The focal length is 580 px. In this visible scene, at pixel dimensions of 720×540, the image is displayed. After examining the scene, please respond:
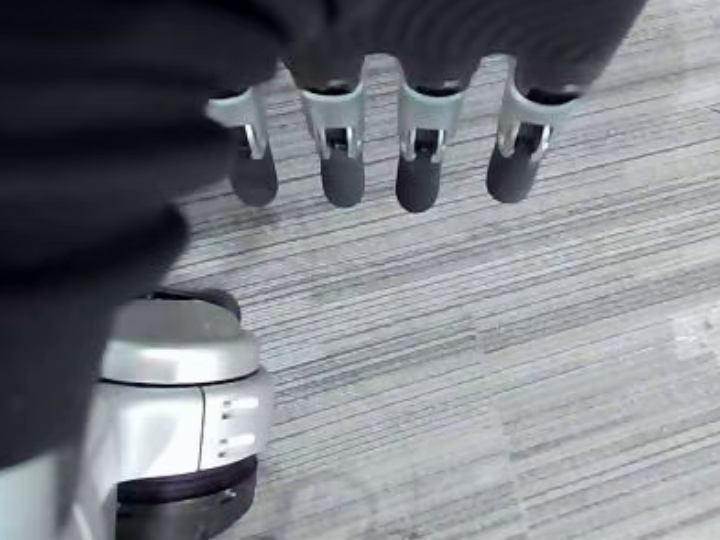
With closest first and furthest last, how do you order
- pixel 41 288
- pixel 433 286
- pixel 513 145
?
pixel 41 288
pixel 513 145
pixel 433 286

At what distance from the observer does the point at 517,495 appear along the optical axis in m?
0.638

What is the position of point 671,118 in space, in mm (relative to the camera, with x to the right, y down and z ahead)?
(359, -176, 664)

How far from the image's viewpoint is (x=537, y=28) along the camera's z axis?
3.16 inches

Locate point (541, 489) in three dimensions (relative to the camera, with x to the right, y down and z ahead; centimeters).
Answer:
(19.7, 23.9, 64.3)

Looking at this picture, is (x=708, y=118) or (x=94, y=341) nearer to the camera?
(x=94, y=341)

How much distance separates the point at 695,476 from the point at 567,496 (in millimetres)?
158

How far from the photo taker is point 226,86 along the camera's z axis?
65mm

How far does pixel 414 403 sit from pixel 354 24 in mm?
576

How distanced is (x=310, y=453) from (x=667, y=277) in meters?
0.445

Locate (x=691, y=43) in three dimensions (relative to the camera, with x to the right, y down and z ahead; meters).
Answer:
(0.385, -0.264, 0.667)

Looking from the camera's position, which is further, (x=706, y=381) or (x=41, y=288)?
(x=706, y=381)

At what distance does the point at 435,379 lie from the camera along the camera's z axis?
24.57 inches

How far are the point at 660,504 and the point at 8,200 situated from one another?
760 mm

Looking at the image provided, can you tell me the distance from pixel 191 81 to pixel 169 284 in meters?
0.543

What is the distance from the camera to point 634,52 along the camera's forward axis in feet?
2.152

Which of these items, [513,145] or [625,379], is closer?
[513,145]

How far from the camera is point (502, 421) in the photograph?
63.6cm

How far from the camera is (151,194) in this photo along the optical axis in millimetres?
70

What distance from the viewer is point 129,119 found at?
0.061 m

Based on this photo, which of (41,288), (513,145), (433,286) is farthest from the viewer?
(433,286)

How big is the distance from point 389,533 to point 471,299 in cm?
25.9

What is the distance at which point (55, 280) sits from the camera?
7.5 centimetres
